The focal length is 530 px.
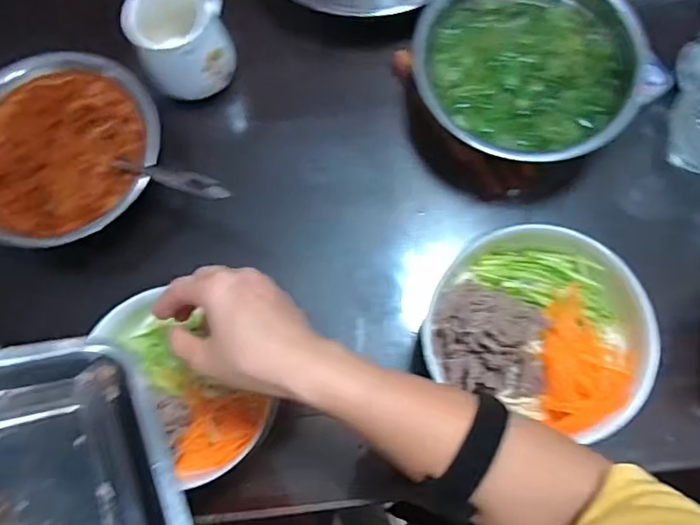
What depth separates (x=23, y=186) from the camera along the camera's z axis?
56.8 centimetres

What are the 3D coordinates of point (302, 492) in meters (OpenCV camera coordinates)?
(-0.057, 0.281, 0.637)

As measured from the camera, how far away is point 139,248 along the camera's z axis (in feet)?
2.089

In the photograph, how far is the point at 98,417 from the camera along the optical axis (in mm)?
410

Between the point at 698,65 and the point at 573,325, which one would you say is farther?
the point at 698,65

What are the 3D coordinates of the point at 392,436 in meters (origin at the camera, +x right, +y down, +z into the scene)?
(0.026, 0.107, 0.319)

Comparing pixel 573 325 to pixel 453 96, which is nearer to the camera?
pixel 573 325

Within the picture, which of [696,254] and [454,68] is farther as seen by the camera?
[696,254]

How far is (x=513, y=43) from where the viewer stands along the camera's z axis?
1.917ft

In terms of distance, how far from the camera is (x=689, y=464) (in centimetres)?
48.7

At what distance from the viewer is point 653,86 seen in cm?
58.5

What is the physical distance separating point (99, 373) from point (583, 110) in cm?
50.9

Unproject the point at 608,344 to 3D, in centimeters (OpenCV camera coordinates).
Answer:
(23.5, 7.5, 47.3)

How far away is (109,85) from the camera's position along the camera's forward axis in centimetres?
59.8

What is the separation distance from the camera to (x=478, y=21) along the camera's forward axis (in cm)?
57.8

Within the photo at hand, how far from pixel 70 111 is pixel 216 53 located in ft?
0.533

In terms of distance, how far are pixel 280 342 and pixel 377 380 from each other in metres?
0.065

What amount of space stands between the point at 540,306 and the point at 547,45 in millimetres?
291

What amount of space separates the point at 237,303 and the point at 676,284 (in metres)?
0.611

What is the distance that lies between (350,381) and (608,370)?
25.9 centimetres

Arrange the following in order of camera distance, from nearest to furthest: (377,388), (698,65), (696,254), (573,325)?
(377,388) → (573,325) → (698,65) → (696,254)

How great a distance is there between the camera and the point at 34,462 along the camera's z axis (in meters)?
0.378

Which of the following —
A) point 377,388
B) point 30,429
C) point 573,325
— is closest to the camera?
point 377,388
